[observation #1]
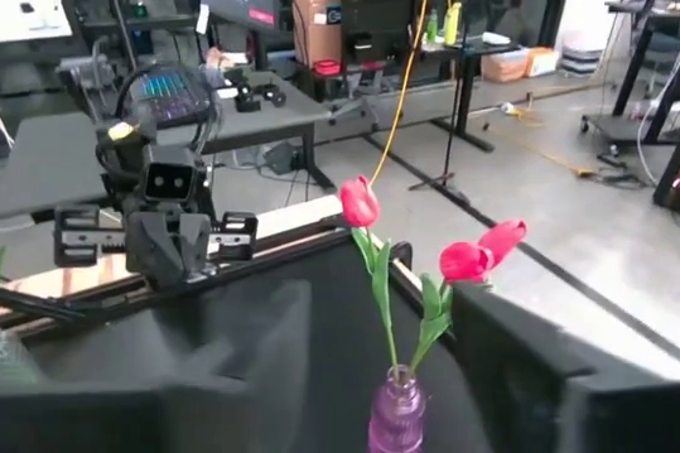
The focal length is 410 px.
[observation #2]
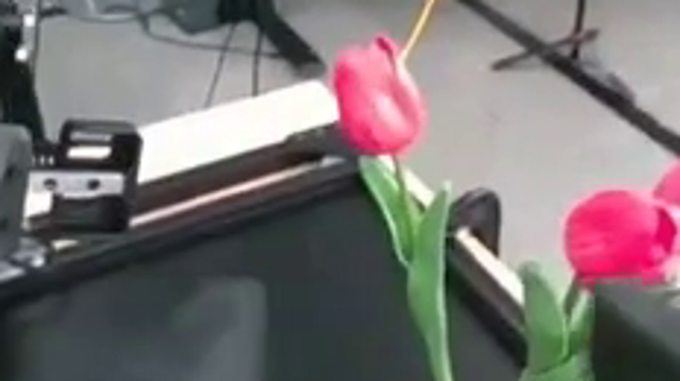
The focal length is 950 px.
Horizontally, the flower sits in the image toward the right.
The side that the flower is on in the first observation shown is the right.
